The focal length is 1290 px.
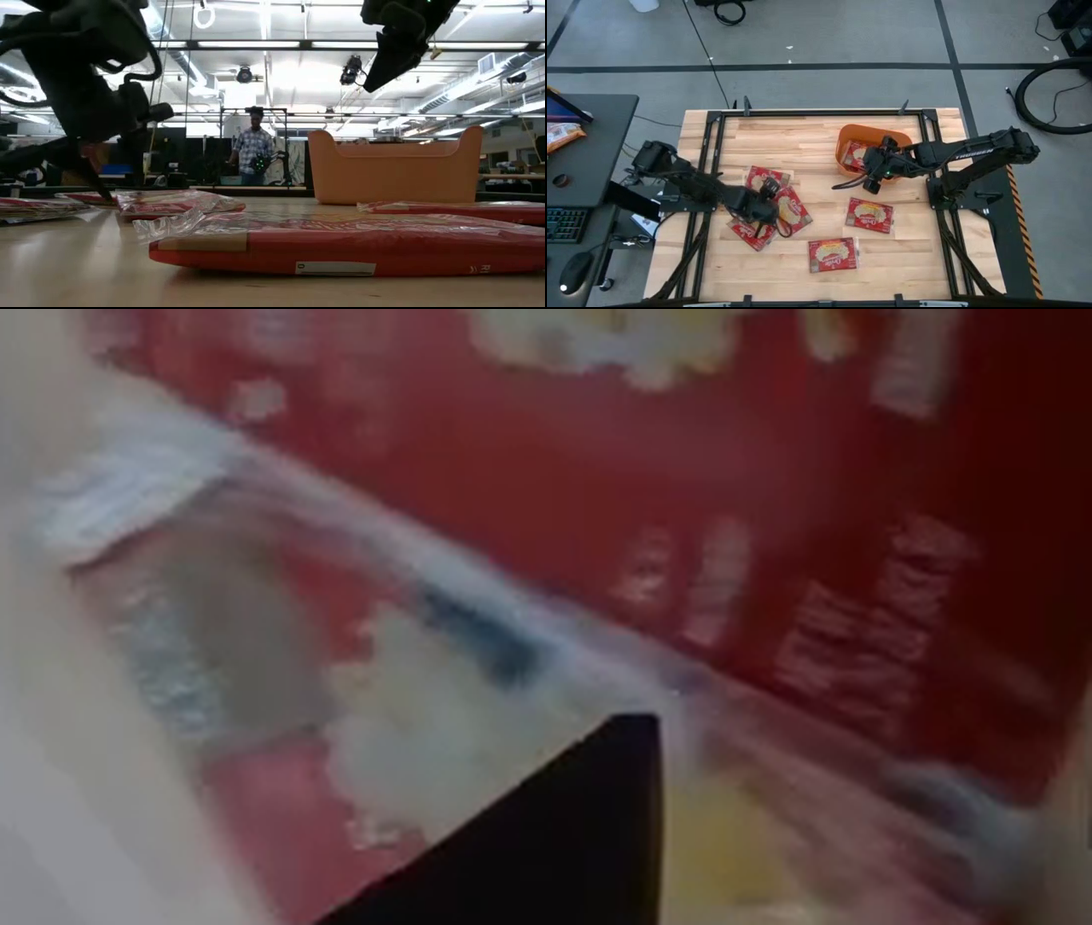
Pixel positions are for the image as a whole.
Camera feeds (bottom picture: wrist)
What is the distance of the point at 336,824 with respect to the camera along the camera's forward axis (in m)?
0.16

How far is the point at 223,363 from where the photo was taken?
121 mm

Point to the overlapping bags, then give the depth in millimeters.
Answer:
(693,513), 99 millimeters

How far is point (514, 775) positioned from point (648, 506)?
0.134 feet

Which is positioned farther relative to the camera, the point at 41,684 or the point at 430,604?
the point at 41,684

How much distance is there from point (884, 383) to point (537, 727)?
5.3cm

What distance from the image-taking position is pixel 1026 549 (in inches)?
3.40

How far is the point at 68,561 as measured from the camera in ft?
0.65

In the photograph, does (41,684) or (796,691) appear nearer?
(796,691)

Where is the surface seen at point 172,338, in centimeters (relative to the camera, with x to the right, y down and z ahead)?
(-3.3, -2.5, 12.2)

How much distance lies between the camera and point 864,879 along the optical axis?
0.366ft

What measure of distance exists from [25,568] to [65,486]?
0.02 metres

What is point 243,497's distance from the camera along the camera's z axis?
0.14 metres

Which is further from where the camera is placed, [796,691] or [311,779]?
[311,779]

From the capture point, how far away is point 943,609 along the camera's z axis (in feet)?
0.30

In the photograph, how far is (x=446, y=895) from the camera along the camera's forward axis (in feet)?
0.25

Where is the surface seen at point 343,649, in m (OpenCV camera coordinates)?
(-0.020, 0.003, 0.141)

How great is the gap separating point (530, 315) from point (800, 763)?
0.141ft
